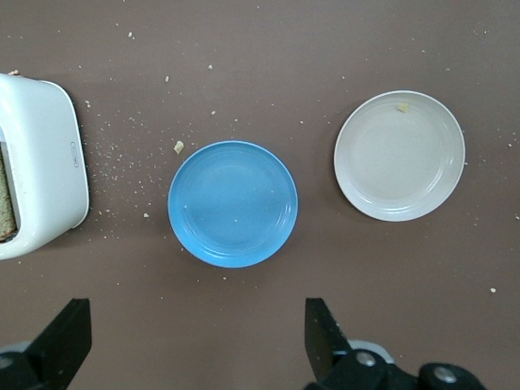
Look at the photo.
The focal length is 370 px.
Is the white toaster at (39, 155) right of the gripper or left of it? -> left
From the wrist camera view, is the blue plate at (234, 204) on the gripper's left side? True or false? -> false
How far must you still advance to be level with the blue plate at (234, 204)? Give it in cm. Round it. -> ~41 centimetres
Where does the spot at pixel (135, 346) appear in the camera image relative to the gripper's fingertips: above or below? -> below
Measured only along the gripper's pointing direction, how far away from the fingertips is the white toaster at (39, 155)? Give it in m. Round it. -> ~0.28 metres
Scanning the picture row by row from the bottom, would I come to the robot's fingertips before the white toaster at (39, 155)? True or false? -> true
